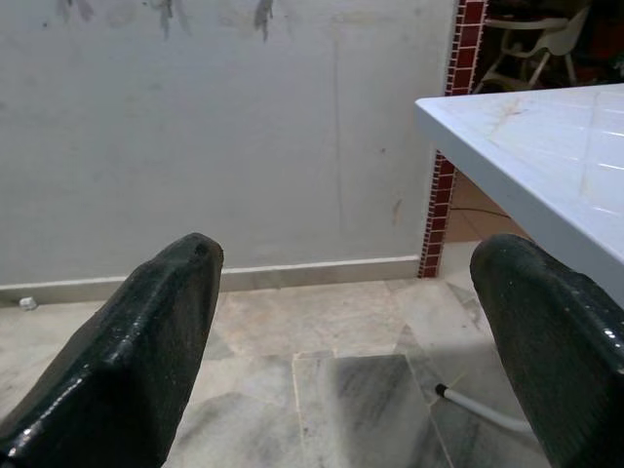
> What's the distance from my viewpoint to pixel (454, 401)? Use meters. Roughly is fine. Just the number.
0.95
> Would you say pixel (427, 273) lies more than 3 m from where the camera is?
No
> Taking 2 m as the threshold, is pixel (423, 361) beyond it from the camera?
No
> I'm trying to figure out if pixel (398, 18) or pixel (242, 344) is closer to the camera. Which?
pixel (398, 18)
